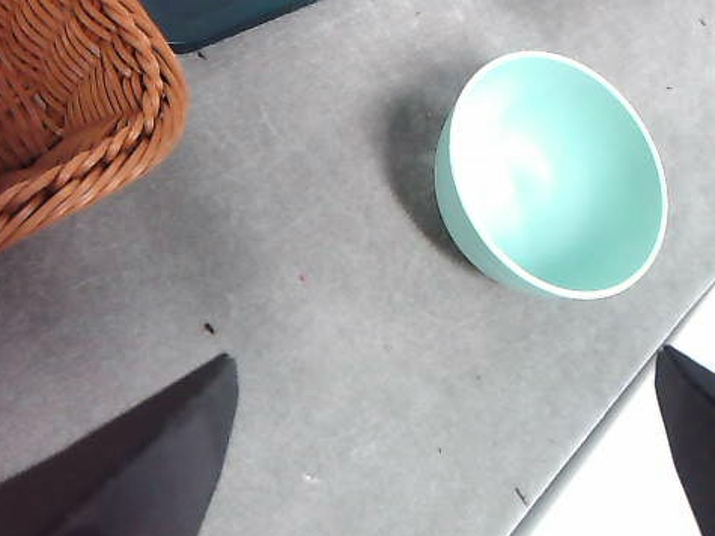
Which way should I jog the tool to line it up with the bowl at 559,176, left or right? right
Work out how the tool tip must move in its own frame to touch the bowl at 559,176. 60 millimeters to the right / 46 millimeters down / 254 millimeters forward
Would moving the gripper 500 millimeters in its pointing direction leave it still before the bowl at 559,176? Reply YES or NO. NO
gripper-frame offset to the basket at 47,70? 151 millimeters to the left / 29 millimeters up / 152 millimeters forward
